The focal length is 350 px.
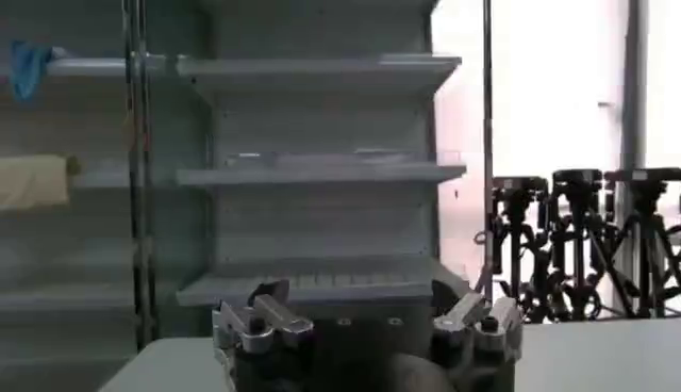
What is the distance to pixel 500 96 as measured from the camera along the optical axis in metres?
1.698

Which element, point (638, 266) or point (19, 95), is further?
point (638, 266)

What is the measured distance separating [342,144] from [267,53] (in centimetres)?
49.0

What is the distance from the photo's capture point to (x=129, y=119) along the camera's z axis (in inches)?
36.75

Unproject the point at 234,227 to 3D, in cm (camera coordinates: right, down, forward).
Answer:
(-43.1, 10.8, 141.5)

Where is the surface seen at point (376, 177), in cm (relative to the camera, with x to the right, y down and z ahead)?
(10.5, -7.1, 107.5)

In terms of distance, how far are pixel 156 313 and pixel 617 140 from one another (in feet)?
7.103

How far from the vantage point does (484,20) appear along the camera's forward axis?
1.005 m

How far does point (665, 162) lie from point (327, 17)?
1819mm

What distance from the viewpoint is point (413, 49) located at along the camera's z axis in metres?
1.508

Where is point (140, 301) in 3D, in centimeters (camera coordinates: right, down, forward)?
(-54.4, 27.5, 94.5)

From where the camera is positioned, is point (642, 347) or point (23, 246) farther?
point (23, 246)

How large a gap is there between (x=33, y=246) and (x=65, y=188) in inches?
22.47

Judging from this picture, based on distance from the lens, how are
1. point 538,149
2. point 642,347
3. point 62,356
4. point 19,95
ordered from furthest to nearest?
point 538,149 > point 62,356 > point 19,95 > point 642,347

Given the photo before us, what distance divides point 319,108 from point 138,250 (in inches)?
33.84

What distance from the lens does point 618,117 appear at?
1763 mm

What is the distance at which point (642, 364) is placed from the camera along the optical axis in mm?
481

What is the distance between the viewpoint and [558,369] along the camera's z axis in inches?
18.63

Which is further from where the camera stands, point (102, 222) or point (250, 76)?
point (102, 222)

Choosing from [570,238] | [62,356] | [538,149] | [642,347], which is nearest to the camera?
[642,347]

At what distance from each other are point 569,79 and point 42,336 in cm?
258.9

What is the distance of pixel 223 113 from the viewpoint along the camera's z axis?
1.431m

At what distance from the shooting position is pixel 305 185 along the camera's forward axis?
4.681 feet
